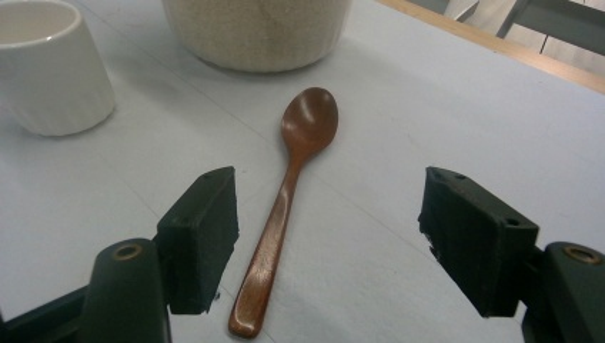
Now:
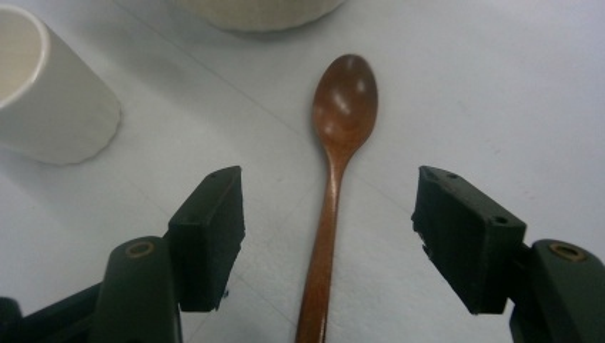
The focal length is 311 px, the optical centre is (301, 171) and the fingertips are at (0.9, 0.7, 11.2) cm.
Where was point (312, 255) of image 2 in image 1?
[262, 234]
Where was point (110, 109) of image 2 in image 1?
[107, 97]
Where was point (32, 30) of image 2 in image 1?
[71, 14]
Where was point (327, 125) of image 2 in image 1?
[293, 135]
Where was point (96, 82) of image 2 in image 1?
[102, 73]
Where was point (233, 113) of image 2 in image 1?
[213, 121]
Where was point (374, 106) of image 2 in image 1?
[335, 126]
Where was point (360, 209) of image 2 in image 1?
[315, 202]
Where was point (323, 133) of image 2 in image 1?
[288, 140]
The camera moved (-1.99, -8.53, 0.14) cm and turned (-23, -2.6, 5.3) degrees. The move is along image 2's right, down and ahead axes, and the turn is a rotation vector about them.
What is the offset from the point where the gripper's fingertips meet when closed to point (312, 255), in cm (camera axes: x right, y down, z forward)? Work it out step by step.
In image 1: (262, 234)
Lens distortion: small
With the camera's turn undone = (262, 234) rotated by (23, 2.6, -5.3) degrees = (277, 110)
Shift in y = 110 - 255 = -145 px
Pixels from centre = 110 - 171 = -61 px
Depth = (focal length * move down - pixels from centre * move ahead) / shift = (311 * (-8.53) - (-61) * 0.14) / (-145) = (-2652.83 - (-8.54)) / (-145) = -2644.29 / (-145) = 18.2 cm
Right of the camera = (x - centre x) * depth / focal length = (312 - 301) * 18.2 / 311 = 0.6 cm
Down from the camera = (y - centre y) * depth / focal length = (255 - 171) * 18.2 / 311 = 4.9 cm
From the fingertips = (right, down, depth) - fingertips = (0.6, 4.9, 18.2) - (0.9, 0.7, 11.2) = (-0.3, 4.2, 7.0) cm
Is that point where the fingertips would close? no
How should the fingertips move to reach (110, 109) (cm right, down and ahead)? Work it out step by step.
In image 1: (107, 97)
Lens distortion: small
With the camera's turn undone = (107, 97) rotated by (23, 2.6, -5.3) degrees = (79, -30)
Shift in y = -30 - 109 = -139 px
Pixels from centre = -30 - 171 = -201 px
Depth = (focal length * move down - pixels from centre * move ahead) / shift = (311 * (-8.53) - (-201) * 0.14) / (-139) = (-2652.83 - (-28.14)) / (-139) = -2624.69 / (-139) = 18.9 cm
Right of the camera: about -11.8 cm
Down from the camera: about -3.8 cm
From the fingertips = (right, down, depth) - fingertips = (-11.8, -3.8, 18.9) - (0.9, 0.7, 11.2) = (-12.7, -4.5, 7.7) cm
Is that point where the fingertips would close? no
